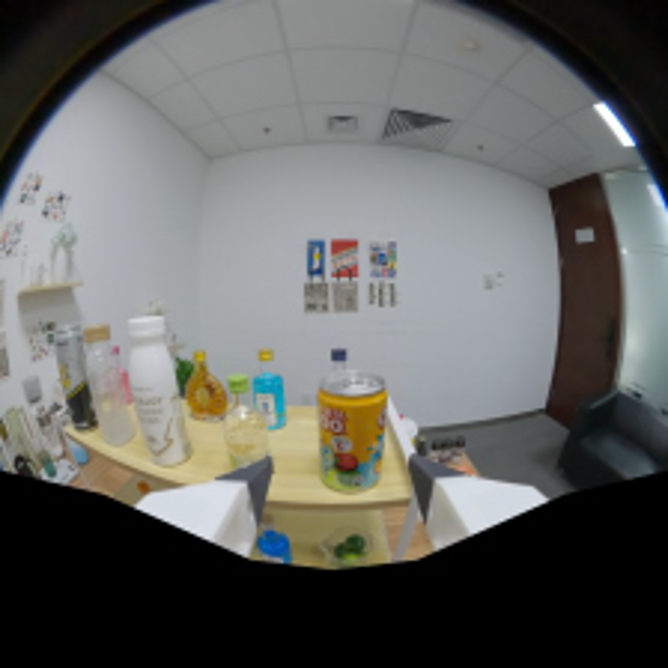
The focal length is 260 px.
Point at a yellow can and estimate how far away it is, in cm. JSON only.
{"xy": [350, 404], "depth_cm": 17.6}
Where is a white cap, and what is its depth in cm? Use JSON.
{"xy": [150, 326], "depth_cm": 18.9}
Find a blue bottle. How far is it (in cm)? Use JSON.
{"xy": [266, 389], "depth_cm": 29.3}
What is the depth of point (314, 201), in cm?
187.0
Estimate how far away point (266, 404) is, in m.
0.293
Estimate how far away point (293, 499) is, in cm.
18.2
